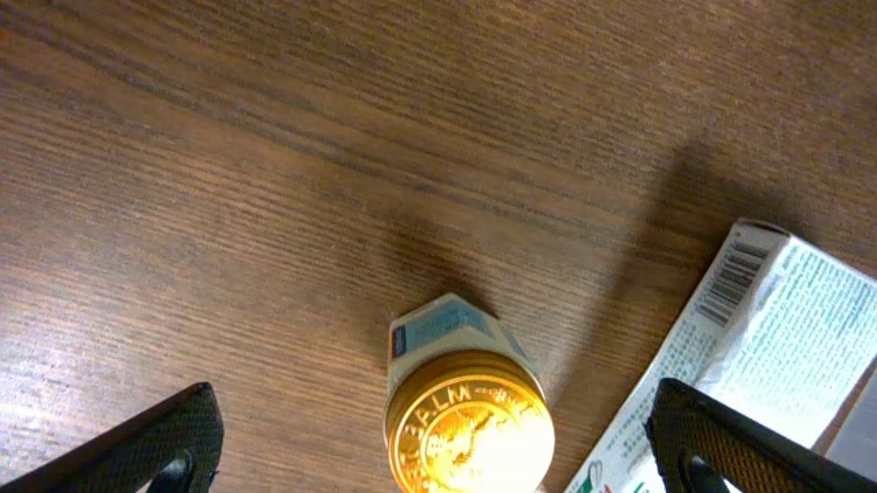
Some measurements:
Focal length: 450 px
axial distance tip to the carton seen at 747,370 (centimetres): 2.8
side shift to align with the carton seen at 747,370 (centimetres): 8.9 to the right
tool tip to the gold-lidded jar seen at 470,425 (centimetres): 1.0
